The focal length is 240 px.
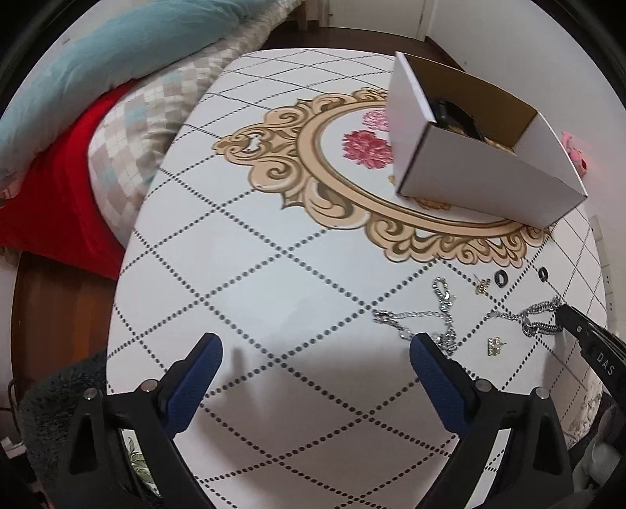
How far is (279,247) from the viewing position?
152mm

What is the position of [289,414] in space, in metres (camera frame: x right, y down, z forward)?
(-0.015, 0.086, 0.120)

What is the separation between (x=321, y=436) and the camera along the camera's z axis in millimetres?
115

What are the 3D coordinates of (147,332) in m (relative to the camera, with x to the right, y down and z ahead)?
(-0.117, 0.046, 0.133)

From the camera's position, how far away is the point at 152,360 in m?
0.127

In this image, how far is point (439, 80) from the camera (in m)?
0.149

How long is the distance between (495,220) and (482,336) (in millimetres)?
100

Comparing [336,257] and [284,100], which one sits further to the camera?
[284,100]

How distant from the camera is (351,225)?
0.514 feet

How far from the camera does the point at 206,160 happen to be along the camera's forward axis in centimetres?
17.7

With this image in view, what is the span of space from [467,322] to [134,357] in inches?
9.17

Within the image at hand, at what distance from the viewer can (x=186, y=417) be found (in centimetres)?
6.7

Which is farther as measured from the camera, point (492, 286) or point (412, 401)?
point (492, 286)

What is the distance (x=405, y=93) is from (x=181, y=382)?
0.673 feet

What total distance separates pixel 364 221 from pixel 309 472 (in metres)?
0.168

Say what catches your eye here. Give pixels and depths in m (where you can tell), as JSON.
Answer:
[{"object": "teal duvet", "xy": [98, 67]}, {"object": "thin silver chain", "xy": [448, 319]}, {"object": "open white cardboard box", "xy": [485, 172], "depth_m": 0.120}, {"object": "thick silver chain bracelet", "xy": [538, 326]}]

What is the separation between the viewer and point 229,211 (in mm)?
161
